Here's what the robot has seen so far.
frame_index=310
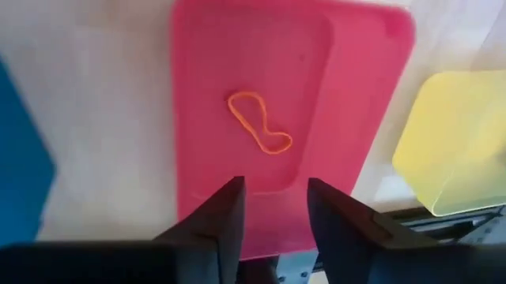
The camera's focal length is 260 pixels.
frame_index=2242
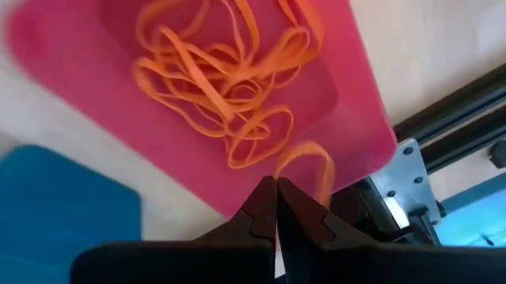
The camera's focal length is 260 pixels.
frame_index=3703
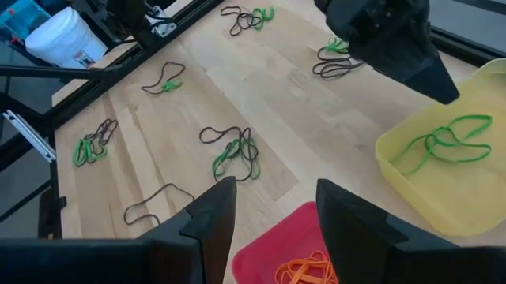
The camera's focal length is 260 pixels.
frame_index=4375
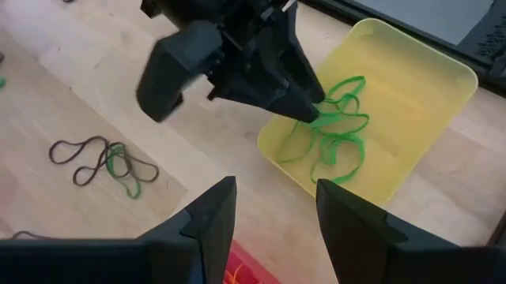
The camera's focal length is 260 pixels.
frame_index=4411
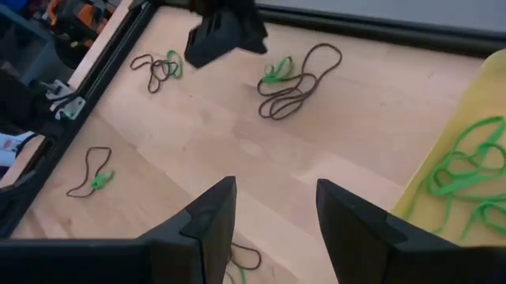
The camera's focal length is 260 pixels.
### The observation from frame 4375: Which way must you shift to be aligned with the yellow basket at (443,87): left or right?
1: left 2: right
2

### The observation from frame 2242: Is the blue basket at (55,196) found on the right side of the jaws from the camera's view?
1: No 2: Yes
1

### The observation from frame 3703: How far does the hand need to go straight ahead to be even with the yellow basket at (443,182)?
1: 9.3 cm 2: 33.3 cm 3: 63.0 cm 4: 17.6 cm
4

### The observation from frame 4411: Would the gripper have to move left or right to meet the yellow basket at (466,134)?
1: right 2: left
1

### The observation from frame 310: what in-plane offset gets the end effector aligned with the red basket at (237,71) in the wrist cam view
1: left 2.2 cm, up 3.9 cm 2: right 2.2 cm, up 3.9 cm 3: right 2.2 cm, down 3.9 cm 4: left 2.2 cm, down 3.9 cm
1

